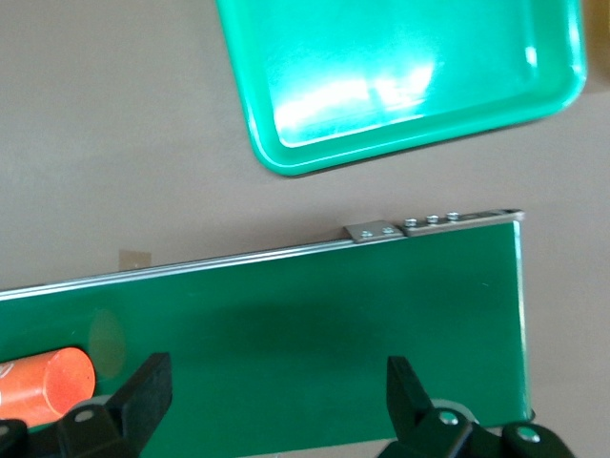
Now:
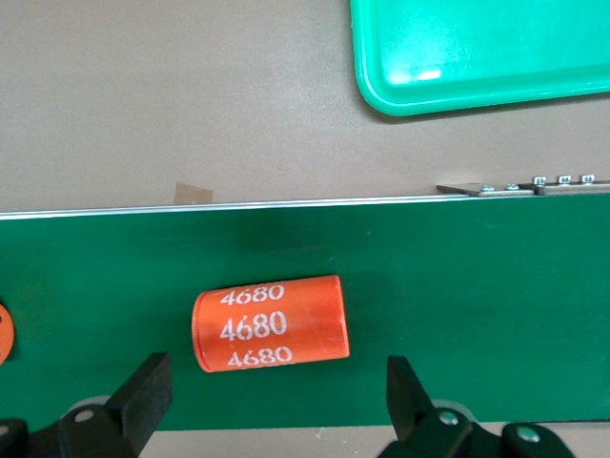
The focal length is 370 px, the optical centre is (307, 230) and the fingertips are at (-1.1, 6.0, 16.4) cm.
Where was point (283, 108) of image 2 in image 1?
[199, 176]
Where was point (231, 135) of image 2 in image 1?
[158, 204]
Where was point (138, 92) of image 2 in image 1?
[76, 176]
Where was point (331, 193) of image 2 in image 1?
[252, 244]
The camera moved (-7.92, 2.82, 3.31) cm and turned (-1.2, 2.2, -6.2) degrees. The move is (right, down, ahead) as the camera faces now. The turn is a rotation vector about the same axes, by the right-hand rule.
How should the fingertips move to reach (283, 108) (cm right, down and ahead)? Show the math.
In image 1: (199, 176)
Lens distortion: small
Without the rotation = (199, 176) rotated by (1.2, -2.2, 6.2) degrees = (190, 155)
Parallax in x = 190 - 283 = -93 px
Pixels from centre = 190 - 307 = -117 px
Depth = (focal length * move right - pixels from centre * move ahead) / parallax = (370 * (-7.92) - (-117) * 3.31) / (-93) = (-2930.4 - (-387.27)) / (-93) = -2543.13 / (-93) = 27.3 cm
Right of the camera = (x - centre x) * depth / focal length = (283 - 307) * 27.3 / 370 = -1.8 cm
Down from the camera = (y - centre y) * depth / focal length = (108 - 230) * 27.3 / 370 = -9.0 cm
From the fingertips = (right, down, depth) - fingertips = (-1.8, -9.0, 27.3) - (-1.1, 6.0, 16.4) = (-0.7, -15.0, 10.9) cm
Between the fingers? no
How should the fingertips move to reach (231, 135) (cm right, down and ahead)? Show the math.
In image 1: (158, 204)
Lens distortion: small
Without the rotation = (158, 204) rotated by (1.2, -2.2, 6.2) degrees = (145, 179)
Parallax in x = 145 - 231 = -86 px
Pixels from centre = 145 - 307 = -162 px
Depth = (focal length * move right - pixels from centre * move ahead) / parallax = (370 * (-7.92) - (-162) * 3.31) / (-86) = (-2930.4 - (-536.22)) / (-86) = -2394.18 / (-86) = 27.8 cm
Right of the camera = (x - centre x) * depth / focal length = (231 - 307) * 27.8 / 370 = -5.7 cm
Down from the camera = (y - centre y) * depth / focal length = (135 - 230) * 27.8 / 370 = -7.1 cm
From the fingertips = (right, down, depth) - fingertips = (-5.7, -7.1, 27.8) - (-1.1, 6.0, 16.4) = (-4.6, -13.1, 11.4) cm
Between the fingers? no
